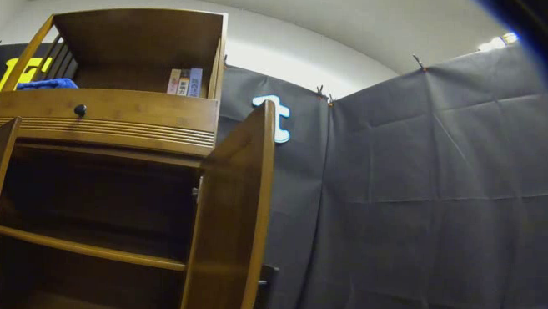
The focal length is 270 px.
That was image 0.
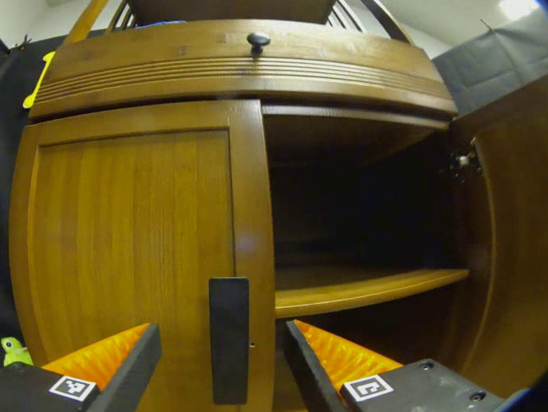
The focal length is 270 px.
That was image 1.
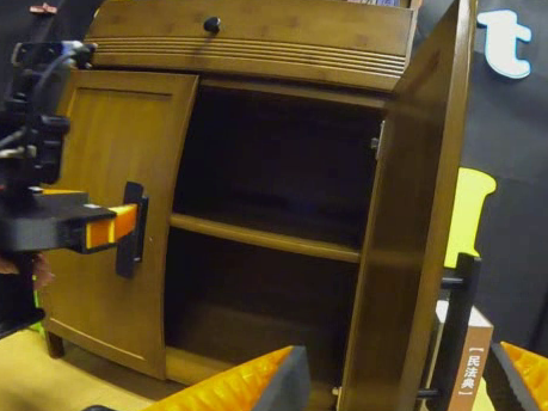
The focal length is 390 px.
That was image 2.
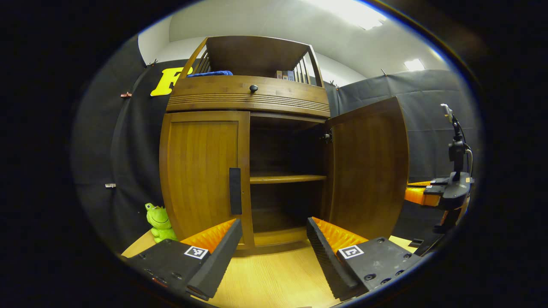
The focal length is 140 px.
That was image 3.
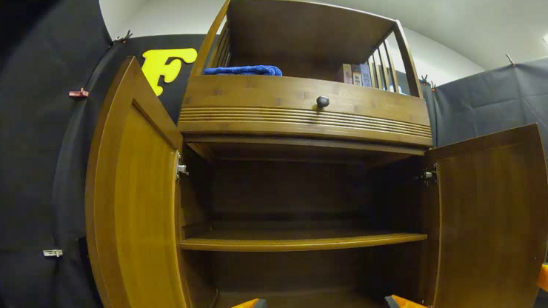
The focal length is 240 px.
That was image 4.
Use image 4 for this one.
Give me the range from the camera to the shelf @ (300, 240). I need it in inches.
about 17.7 inches
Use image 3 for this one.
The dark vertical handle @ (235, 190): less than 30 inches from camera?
yes
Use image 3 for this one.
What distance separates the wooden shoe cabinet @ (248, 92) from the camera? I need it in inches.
about 15.5 inches
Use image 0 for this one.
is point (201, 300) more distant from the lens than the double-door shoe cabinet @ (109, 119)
no
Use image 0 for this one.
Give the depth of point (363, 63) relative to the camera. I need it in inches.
about 96.7 inches
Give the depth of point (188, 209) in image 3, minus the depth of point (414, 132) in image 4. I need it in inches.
-5.5 inches
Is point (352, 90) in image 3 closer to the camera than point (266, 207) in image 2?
no
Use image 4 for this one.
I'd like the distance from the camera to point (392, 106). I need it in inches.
about 19.5 inches
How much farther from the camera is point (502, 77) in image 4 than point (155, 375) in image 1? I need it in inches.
23.6 inches
